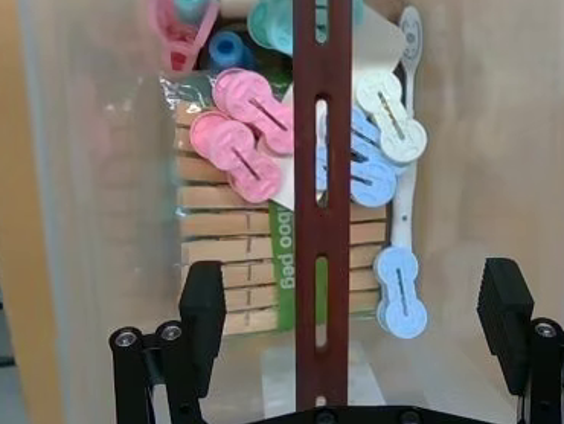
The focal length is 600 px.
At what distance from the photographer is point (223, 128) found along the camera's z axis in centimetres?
30.9

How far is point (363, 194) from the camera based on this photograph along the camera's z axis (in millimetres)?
326

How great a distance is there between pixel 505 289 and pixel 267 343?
235mm

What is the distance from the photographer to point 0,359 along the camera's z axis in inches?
35.95

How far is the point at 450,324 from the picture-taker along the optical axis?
38.6 cm

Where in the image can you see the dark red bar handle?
[301,218]

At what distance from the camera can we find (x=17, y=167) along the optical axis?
370mm

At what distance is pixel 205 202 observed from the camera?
0.333 metres

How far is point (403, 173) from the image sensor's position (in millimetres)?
336

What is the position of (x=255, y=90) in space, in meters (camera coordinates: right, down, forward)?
(-0.013, -0.062, 0.311)

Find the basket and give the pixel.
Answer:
[519, 81]

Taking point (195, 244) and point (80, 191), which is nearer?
point (80, 191)

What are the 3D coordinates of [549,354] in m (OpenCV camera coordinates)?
(0.066, 0.035, 0.145)

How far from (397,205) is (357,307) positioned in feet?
0.252

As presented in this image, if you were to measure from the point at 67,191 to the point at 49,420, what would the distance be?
0.821ft

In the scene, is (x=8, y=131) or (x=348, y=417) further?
(x=8, y=131)

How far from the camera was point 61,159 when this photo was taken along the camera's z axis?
0.212 metres

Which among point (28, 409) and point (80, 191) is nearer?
point (80, 191)

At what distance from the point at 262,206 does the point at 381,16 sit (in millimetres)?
131
